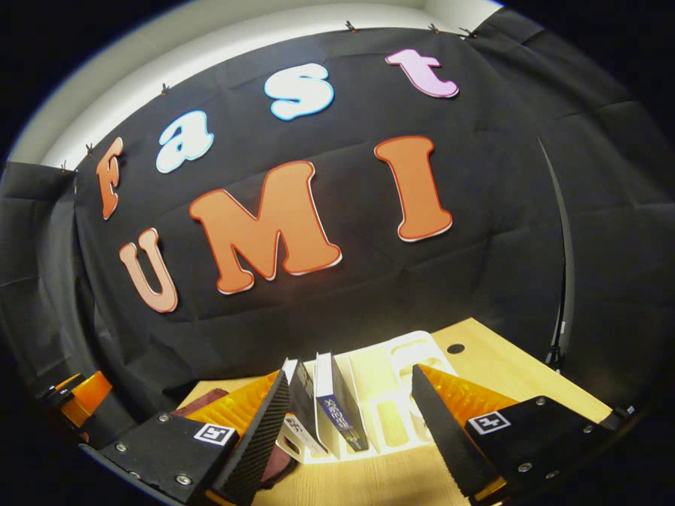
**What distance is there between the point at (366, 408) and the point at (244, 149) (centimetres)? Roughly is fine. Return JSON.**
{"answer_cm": 81}

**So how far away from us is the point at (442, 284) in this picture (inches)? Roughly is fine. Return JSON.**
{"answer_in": 26}

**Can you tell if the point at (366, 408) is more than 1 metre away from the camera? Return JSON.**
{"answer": false}

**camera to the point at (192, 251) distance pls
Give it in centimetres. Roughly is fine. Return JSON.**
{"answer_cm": 60}

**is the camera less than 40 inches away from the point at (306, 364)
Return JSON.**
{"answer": true}

